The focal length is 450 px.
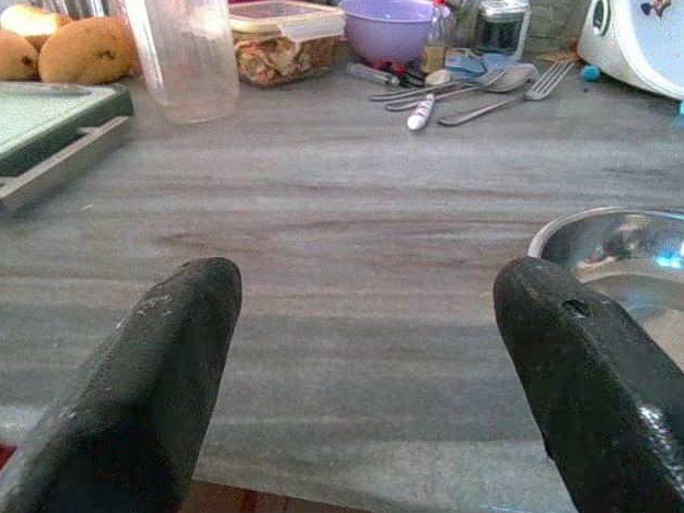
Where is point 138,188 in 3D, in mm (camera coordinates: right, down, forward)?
(-128, -43, 279)

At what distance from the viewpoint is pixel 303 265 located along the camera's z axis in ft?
0.713

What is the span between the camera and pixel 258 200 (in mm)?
267

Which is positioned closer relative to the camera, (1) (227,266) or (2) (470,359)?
(1) (227,266)

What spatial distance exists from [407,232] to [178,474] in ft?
0.617

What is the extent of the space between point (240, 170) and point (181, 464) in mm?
253

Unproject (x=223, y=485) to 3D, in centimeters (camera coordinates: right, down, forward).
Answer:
(-3.7, 7.1, 13.8)

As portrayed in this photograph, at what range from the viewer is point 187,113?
0.366 metres

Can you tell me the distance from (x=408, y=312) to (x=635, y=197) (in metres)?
0.180

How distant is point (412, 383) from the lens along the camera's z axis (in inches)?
6.35

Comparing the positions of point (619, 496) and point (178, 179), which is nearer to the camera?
point (619, 496)

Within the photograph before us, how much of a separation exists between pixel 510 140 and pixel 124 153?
0.288m

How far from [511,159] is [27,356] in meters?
0.300

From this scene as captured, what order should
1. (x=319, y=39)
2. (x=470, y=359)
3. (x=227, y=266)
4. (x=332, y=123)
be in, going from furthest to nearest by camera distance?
(x=319, y=39) → (x=332, y=123) → (x=470, y=359) → (x=227, y=266)

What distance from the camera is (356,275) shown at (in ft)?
0.692

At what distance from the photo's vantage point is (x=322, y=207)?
260mm

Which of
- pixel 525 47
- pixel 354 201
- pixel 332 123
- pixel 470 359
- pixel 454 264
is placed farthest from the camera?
pixel 525 47

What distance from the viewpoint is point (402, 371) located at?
0.166 m

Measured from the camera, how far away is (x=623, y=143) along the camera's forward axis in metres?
0.339

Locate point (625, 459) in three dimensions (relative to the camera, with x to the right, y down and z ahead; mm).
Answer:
(37, 26, 57)

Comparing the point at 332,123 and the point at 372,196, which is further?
the point at 332,123

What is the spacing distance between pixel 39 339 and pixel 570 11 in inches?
24.71

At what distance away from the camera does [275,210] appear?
0.258m
